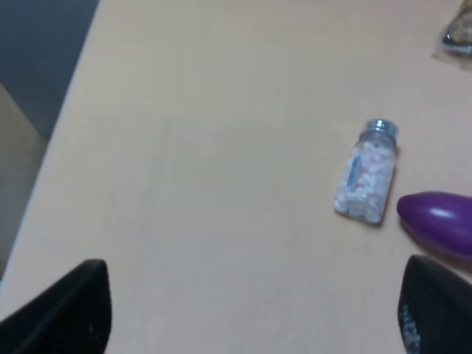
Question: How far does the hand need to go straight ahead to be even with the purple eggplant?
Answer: 21.1cm

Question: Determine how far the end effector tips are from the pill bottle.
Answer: 28.4cm

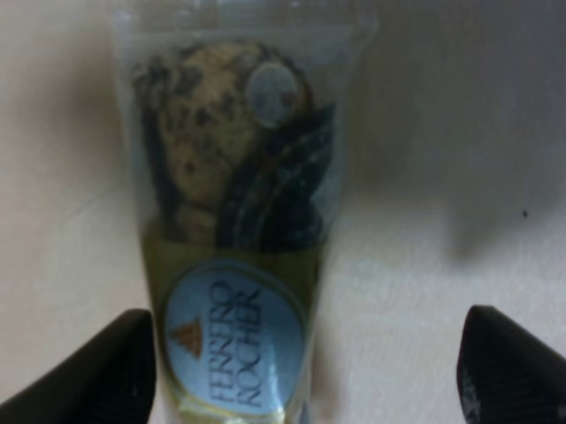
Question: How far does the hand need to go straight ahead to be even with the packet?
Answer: 0.9cm

